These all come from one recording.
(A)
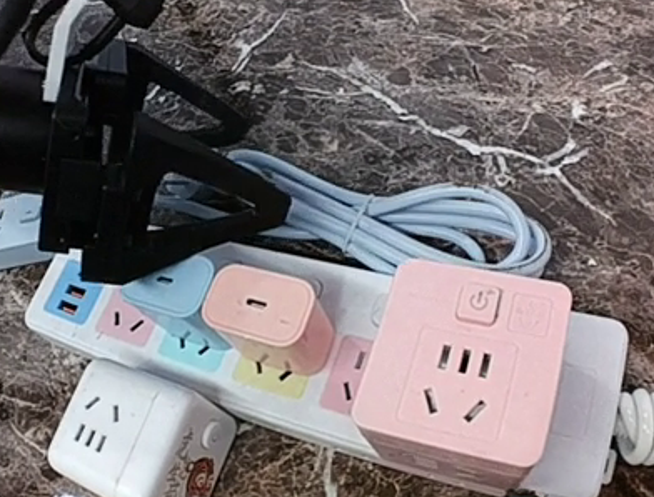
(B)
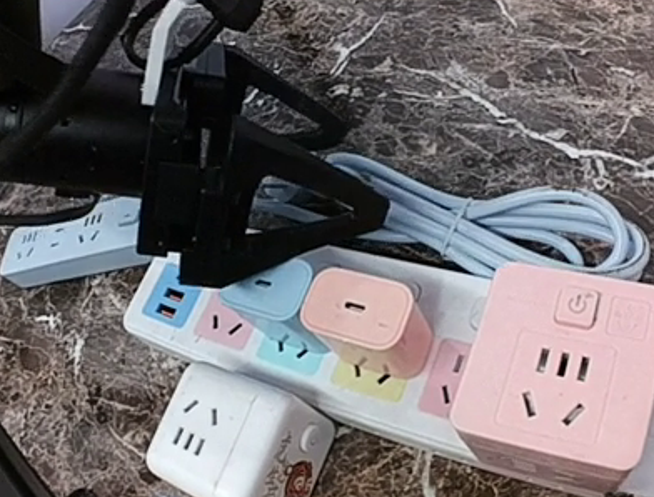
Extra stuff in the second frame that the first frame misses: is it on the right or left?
Left.

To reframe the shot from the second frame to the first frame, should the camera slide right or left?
Right.

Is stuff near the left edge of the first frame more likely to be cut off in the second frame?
No.

